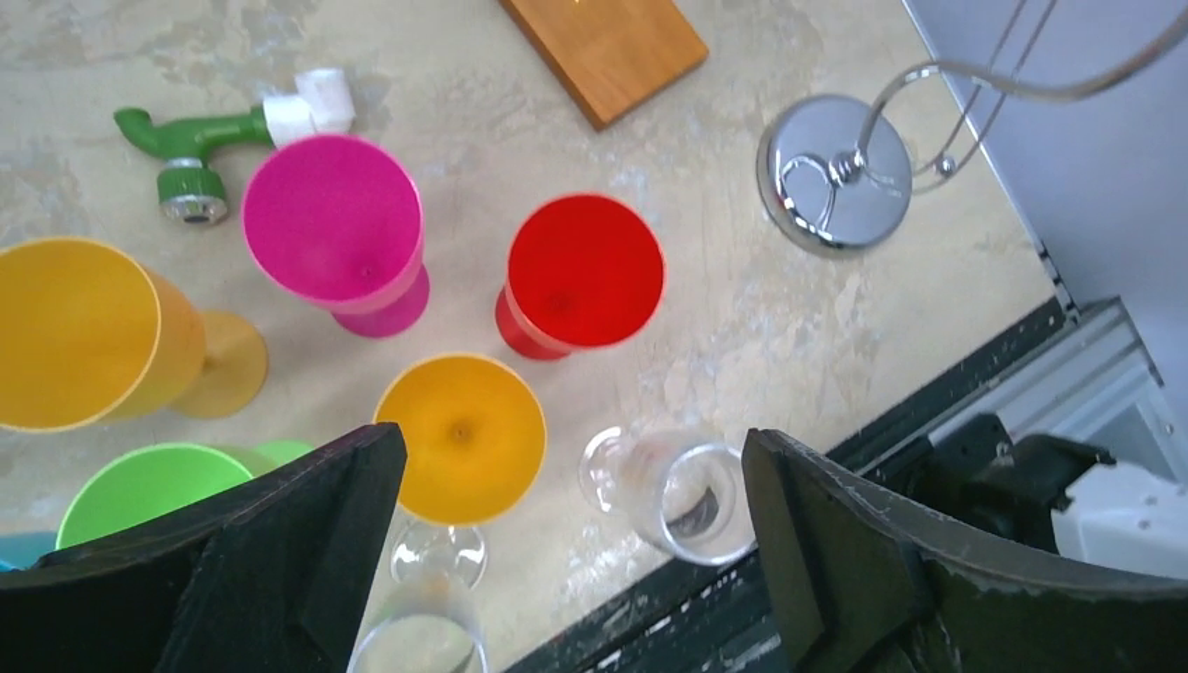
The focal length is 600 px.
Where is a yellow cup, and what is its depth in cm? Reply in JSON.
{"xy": [464, 407], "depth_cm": 37.7}
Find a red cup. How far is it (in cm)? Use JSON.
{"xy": [579, 297], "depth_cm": 39.8}
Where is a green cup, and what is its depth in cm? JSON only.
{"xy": [167, 476], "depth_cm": 26.8}
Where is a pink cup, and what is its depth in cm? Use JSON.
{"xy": [332, 199], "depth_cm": 33.4}
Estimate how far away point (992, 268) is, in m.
0.579
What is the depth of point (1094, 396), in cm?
58.0
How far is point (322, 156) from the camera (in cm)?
30.2
